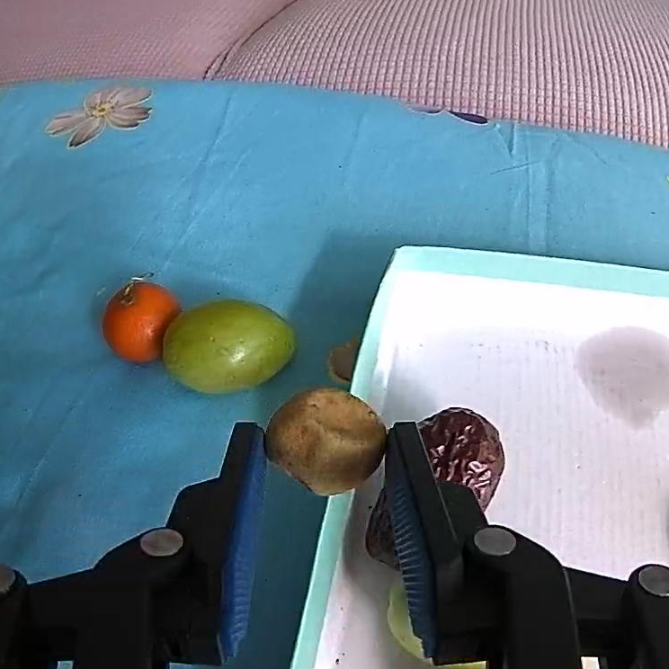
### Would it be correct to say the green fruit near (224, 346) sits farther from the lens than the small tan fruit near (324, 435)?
yes

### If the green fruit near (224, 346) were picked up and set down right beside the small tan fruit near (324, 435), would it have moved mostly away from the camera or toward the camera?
toward the camera

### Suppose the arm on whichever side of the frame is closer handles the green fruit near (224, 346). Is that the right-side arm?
no

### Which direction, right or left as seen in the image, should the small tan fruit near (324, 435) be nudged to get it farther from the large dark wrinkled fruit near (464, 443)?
left

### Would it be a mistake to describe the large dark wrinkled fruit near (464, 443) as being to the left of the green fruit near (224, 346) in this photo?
yes

